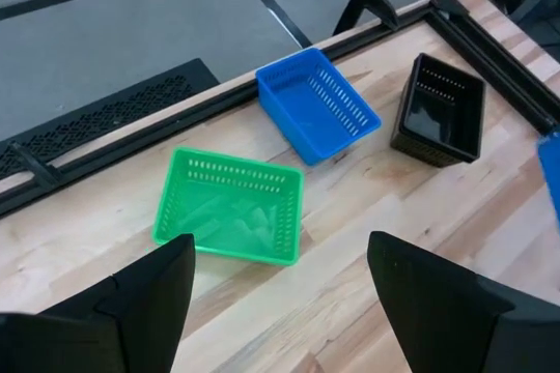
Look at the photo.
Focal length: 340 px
(1) how wide the black basket near (440, 112) is?
Solution: The black basket near (440, 112) is roughly 4.9 inches across.
(2) Estimate depth: the green basket near (232, 197).
Solution: The green basket near (232, 197) has a depth from the camera of 17.2 inches.
